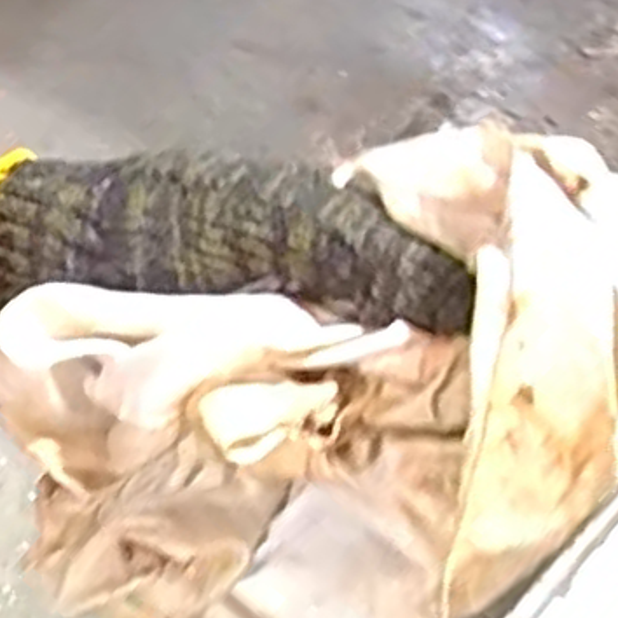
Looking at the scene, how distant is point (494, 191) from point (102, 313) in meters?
0.096

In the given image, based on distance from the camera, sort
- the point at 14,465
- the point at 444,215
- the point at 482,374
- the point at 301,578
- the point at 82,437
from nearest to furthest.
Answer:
1. the point at 482,374
2. the point at 444,215
3. the point at 82,437
4. the point at 301,578
5. the point at 14,465

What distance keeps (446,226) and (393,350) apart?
0.100ft

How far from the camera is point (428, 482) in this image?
25.1cm

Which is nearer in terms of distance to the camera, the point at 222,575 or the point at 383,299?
the point at 383,299

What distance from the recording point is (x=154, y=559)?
313 millimetres

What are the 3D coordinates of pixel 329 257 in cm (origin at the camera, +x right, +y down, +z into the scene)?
(0.4, -1.2, 25.8)

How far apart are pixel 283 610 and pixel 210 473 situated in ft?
0.230

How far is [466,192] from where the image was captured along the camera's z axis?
9.75 inches

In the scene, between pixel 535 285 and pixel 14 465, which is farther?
pixel 14 465

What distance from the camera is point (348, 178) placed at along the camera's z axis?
273 mm

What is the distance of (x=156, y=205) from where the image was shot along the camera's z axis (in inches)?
10.79

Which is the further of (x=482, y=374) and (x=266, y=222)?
(x=266, y=222)

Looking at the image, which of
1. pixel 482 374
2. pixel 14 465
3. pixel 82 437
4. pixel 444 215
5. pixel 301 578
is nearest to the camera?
pixel 482 374

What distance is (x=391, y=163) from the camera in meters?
0.268

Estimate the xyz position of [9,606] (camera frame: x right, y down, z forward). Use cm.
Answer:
(-35.6, 35.2, 131.4)

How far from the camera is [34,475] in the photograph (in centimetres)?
142.3

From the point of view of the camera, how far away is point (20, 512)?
138.4 cm

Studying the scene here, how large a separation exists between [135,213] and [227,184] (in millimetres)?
26

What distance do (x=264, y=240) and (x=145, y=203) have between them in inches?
1.35

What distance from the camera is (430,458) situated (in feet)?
0.819

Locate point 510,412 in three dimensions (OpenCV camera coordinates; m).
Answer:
(0.039, 0.020, 0.229)

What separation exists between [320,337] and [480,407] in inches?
1.80
